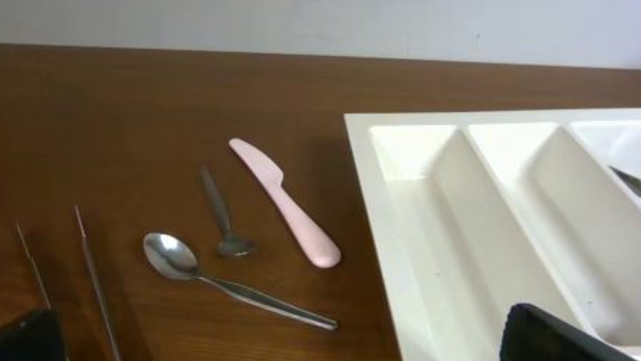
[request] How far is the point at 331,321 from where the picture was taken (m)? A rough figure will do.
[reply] Approx. 0.29 m.
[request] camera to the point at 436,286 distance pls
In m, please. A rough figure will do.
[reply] Approx. 0.32 m.
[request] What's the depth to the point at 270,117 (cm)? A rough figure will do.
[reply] Approx. 48 cm.
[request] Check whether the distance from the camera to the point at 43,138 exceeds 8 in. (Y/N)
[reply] Y.
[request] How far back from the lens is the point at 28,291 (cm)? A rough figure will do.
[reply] Approx. 30 cm.
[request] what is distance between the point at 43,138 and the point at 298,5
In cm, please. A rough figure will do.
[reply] Approx. 33 cm.
